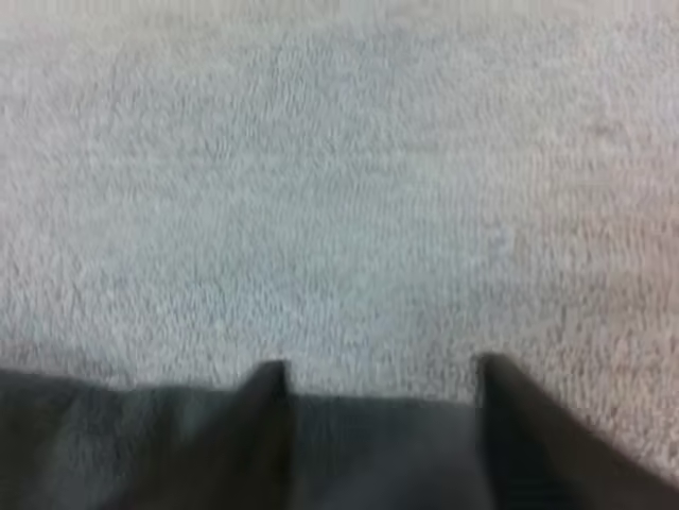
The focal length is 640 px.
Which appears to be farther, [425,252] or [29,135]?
[29,135]

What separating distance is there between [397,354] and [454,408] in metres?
0.025

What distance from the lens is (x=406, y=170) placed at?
0.233m

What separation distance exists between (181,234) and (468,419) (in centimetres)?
12.4

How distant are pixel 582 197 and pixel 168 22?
0.604 ft

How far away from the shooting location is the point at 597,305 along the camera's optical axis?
8.04 inches

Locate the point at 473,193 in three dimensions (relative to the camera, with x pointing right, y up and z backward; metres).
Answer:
(0.044, 0.025, -0.224)

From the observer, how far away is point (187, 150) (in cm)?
25.5

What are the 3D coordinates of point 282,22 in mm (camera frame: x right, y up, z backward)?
(-26, 98, -264)

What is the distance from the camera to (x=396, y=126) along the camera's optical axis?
0.784 ft

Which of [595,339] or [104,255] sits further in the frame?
[104,255]

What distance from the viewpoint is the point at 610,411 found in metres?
0.194

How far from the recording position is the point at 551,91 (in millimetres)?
230

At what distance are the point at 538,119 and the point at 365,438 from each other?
12.5cm

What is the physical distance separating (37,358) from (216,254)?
7.6cm

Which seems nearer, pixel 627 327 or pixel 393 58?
pixel 627 327

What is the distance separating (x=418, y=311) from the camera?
0.216m

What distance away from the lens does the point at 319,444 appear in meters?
0.211

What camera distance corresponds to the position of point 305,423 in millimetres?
215

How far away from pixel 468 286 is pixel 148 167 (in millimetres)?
134

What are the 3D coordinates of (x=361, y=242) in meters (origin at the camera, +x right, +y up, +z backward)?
(0.005, 0.008, -0.228)
